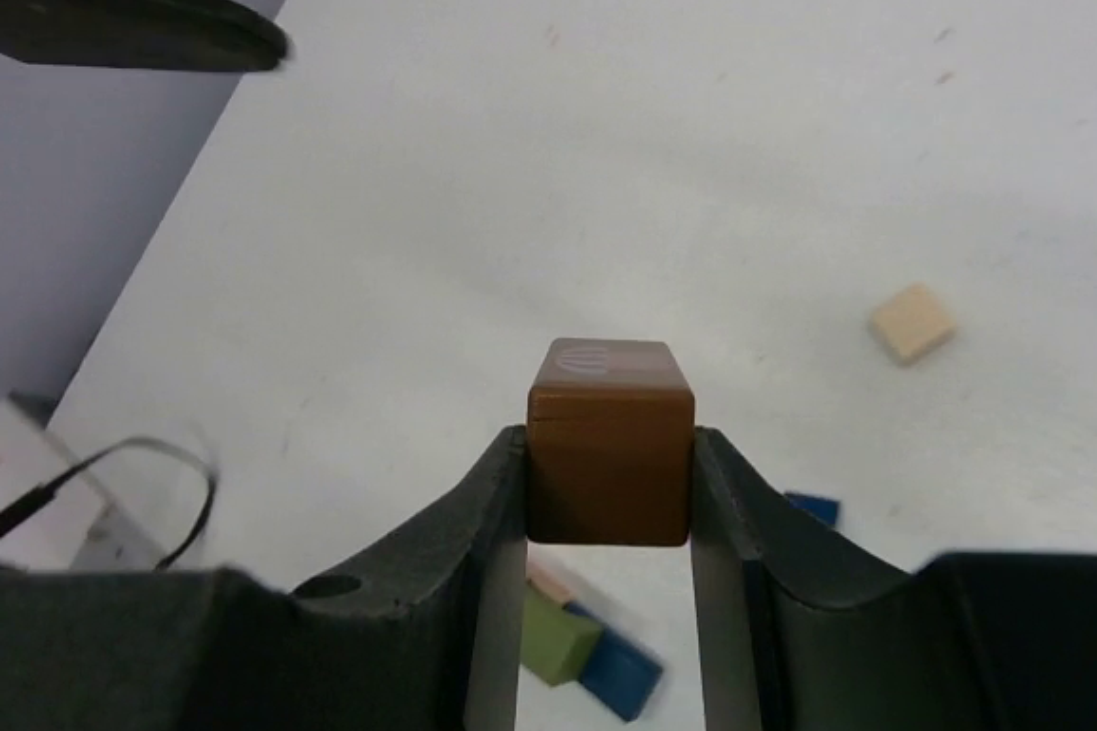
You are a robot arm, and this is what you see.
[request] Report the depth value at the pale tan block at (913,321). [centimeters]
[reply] ~36.1 centimeters
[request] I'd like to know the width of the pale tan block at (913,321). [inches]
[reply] ~1.3 inches
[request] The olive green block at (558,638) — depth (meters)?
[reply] ~0.355 meters
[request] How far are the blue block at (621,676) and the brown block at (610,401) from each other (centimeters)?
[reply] ~28.3 centimeters
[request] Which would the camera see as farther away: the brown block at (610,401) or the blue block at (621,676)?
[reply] The blue block
